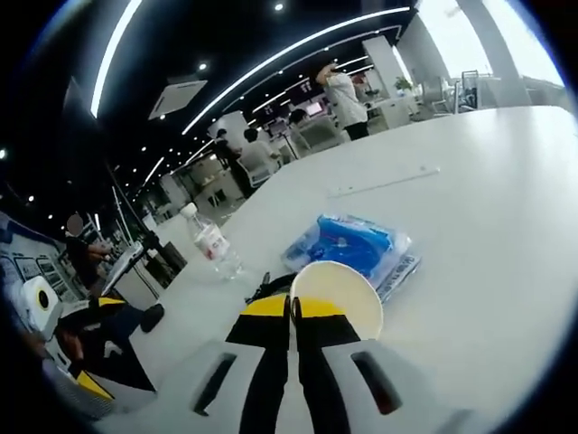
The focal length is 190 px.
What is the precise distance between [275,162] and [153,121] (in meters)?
2.927

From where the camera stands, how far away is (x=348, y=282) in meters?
0.145

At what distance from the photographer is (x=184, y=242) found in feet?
5.974

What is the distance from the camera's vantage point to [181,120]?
12.288 ft

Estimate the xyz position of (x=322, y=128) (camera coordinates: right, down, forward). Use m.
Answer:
(0.372, -1.015, 2.121)

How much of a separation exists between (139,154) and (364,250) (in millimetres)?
5543

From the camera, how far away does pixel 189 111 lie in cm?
359.0

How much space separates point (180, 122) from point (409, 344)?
522.8 centimetres

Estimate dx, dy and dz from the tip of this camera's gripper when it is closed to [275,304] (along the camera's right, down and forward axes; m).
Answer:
(-0.020, -0.006, -0.033)

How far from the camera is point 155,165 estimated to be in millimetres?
4515

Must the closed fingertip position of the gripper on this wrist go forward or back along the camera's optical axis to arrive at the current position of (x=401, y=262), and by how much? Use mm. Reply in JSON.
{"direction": "forward", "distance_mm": 72}

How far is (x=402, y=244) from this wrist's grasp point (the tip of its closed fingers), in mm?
148

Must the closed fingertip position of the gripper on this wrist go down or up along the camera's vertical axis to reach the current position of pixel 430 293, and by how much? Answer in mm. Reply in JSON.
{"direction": "down", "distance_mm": 34}

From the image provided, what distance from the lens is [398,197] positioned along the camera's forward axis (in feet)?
1.116

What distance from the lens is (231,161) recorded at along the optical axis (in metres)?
3.397

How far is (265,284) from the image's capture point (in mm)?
285

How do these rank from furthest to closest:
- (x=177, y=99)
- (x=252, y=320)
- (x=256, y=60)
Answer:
1. (x=256, y=60)
2. (x=177, y=99)
3. (x=252, y=320)

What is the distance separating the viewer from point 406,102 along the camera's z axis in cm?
212.8

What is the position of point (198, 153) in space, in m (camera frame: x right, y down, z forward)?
(-2.781, -1.782, 4.993)

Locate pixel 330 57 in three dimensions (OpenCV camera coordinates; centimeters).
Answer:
(109.8, -448.6, 406.2)

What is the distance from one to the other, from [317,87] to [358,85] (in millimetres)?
2738

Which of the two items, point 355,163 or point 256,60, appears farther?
point 256,60

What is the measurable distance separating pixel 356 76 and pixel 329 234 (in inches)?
228.83

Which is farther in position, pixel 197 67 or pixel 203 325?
pixel 197 67

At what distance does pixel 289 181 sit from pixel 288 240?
435 millimetres

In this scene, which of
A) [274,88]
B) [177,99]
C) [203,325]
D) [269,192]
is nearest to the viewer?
[203,325]
